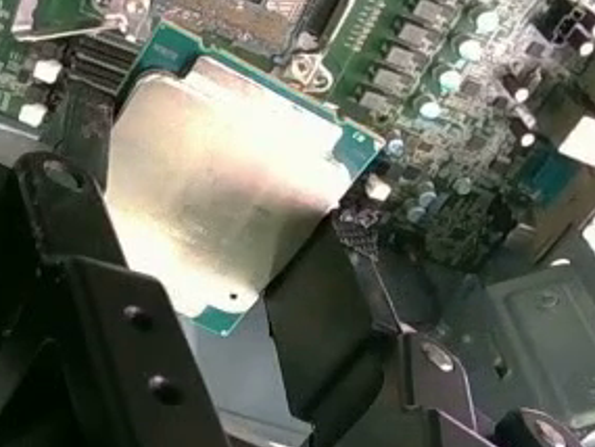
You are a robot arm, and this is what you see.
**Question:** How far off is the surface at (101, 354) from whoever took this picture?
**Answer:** 7.8 centimeters.

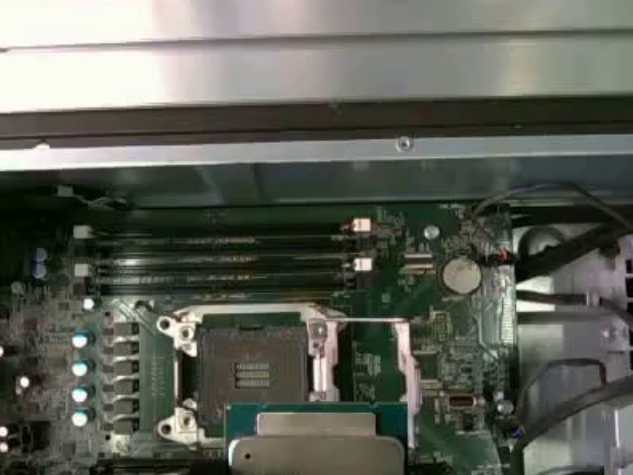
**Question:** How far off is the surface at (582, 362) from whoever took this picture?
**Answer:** 35.8 centimeters.

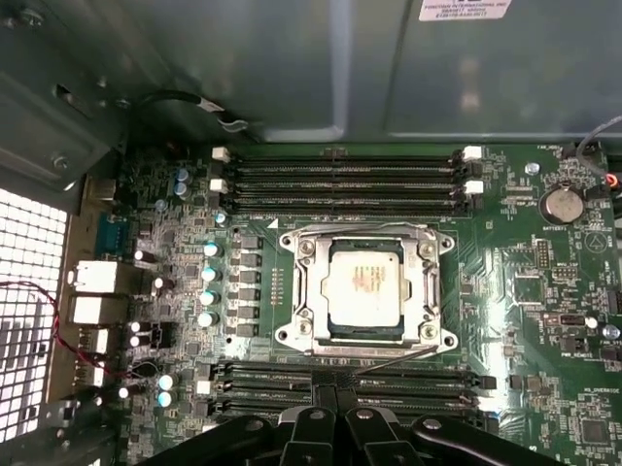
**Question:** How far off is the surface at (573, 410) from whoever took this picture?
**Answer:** 20.4 centimeters.

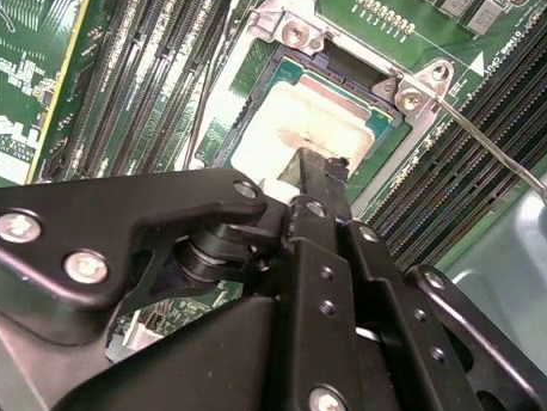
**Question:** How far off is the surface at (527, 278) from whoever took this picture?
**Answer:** 17.4 centimeters.

